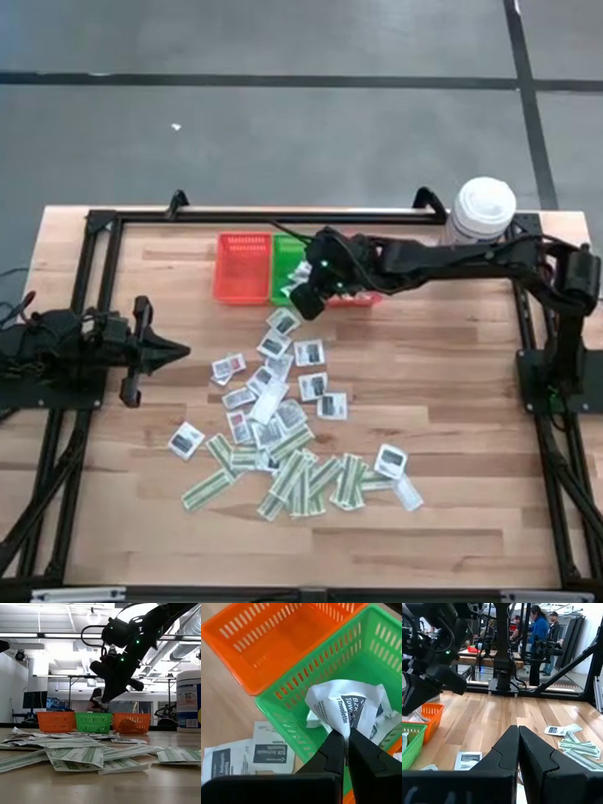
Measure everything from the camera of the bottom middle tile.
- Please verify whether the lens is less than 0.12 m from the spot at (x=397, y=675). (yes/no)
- no
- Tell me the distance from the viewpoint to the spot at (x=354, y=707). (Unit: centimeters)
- about 10.5 cm
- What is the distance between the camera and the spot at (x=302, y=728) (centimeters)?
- about 20.4 cm
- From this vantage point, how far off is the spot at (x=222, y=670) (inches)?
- about 10.1 in
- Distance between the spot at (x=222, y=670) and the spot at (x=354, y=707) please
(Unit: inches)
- about 8.2 in
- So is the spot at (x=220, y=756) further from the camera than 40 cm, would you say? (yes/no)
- no
